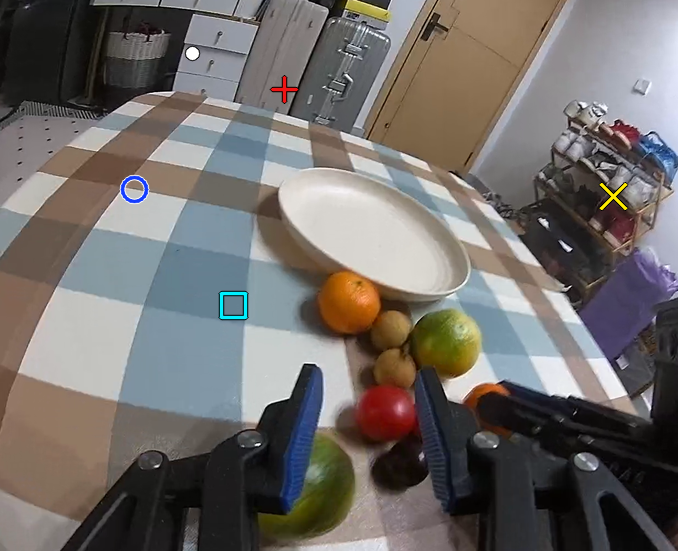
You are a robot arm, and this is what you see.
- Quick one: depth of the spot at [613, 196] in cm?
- 126.0 cm
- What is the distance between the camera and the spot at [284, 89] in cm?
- 175.6 cm
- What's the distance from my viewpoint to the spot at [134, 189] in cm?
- 29.1 cm
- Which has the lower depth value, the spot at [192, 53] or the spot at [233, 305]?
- the spot at [233, 305]
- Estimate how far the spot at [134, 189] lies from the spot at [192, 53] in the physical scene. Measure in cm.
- 183.2 cm
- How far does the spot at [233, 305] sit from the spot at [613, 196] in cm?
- 182.1 cm
